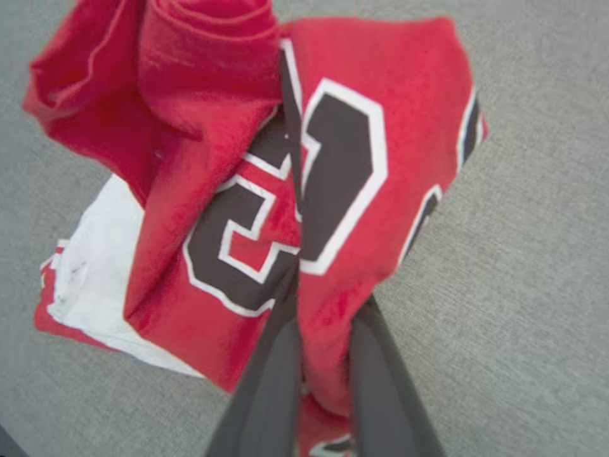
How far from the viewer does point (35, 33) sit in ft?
0.759

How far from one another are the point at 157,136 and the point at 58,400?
0.541 feet

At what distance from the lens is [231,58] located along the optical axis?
0.279 feet

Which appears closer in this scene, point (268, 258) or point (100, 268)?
point (268, 258)

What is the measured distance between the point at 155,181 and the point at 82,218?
0.083 metres

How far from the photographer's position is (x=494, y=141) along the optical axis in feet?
0.567

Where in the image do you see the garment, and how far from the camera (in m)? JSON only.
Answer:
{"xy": [212, 190], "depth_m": 0.103}

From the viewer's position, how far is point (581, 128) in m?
0.173

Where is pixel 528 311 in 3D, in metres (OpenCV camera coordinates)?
(0.109, 0.041, 0.148)

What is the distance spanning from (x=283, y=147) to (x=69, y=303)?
5.38 inches

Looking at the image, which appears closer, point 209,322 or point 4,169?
point 209,322

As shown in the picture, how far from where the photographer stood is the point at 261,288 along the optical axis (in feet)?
0.343

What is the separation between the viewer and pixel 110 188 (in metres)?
0.177

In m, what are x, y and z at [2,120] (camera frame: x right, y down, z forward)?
(-0.213, -0.076, 0.215)

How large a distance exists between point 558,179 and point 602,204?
2.6cm

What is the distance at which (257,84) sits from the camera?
0.304ft

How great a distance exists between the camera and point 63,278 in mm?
158

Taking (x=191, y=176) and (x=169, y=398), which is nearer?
(x=191, y=176)
